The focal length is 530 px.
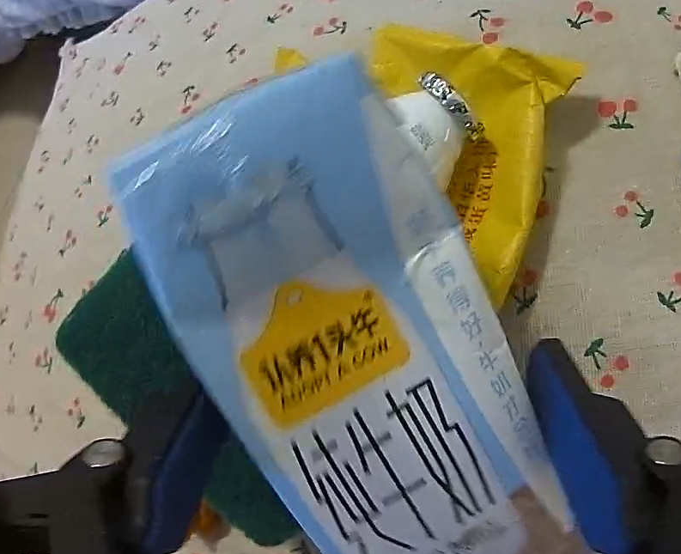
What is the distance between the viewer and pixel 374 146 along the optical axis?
0.308ft

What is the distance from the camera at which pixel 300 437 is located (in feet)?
0.312

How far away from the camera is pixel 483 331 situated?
9.8 centimetres

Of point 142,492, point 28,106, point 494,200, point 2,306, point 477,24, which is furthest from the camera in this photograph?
point 28,106

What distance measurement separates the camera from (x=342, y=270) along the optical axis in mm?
94

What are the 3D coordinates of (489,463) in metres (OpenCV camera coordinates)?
(0.029, 0.038, 0.098)

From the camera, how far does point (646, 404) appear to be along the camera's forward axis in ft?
0.411

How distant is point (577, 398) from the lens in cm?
9.0

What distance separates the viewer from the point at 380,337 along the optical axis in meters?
0.095

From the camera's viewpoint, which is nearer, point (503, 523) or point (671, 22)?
point (503, 523)

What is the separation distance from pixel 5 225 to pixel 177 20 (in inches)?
34.15

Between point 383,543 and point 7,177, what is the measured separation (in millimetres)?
1195

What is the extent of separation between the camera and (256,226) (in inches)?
3.63

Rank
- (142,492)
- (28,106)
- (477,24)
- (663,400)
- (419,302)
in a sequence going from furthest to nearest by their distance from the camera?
(28,106) → (477,24) → (663,400) → (419,302) → (142,492)

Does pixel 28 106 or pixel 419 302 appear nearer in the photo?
pixel 419 302

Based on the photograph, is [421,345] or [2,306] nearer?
[421,345]

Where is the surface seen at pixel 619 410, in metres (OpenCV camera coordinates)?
(0.050, 0.025, 0.085)

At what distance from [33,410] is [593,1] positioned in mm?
317

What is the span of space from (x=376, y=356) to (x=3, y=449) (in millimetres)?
261

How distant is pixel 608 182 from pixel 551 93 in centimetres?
3.3

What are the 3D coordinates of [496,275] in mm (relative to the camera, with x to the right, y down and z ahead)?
(42, 0, 139)

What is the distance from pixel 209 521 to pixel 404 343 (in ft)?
0.390

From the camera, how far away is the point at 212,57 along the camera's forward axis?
256mm
